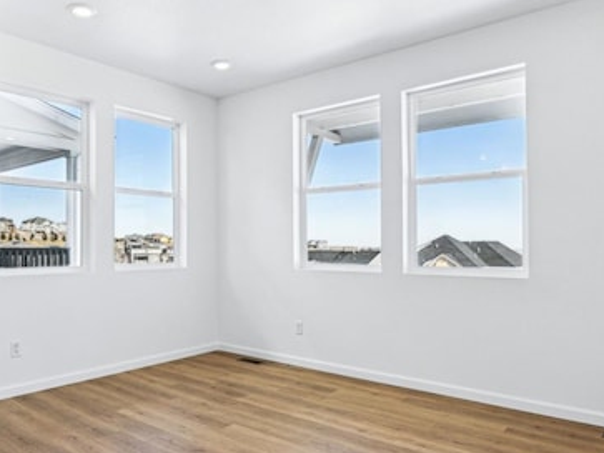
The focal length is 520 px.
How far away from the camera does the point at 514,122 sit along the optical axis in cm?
409

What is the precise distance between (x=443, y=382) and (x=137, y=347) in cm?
265

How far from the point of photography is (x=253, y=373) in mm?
4527

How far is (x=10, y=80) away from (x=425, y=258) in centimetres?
351

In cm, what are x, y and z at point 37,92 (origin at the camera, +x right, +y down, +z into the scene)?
(-212, -107, 393)

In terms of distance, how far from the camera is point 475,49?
4120 mm

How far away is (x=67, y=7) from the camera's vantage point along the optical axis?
333 cm

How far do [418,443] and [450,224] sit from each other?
1808 millimetres

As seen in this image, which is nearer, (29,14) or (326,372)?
(29,14)

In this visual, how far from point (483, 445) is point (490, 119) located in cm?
235

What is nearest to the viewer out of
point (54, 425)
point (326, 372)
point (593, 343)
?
point (54, 425)

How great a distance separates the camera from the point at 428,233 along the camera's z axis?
435 centimetres

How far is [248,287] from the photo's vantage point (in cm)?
527

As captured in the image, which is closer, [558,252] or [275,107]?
[558,252]

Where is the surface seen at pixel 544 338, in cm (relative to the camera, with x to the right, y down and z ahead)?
(161, 77, 375)

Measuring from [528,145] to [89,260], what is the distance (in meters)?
3.48

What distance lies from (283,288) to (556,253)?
7.52 feet

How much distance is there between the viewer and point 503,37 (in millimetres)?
4014

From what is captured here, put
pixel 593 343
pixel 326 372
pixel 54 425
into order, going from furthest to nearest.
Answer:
pixel 326 372 → pixel 593 343 → pixel 54 425

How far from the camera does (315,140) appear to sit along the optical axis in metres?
5.09

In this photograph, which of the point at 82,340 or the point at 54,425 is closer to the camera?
the point at 54,425

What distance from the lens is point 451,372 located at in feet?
13.4

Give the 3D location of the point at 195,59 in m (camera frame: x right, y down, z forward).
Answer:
(-0.92, -1.41, 4.41)
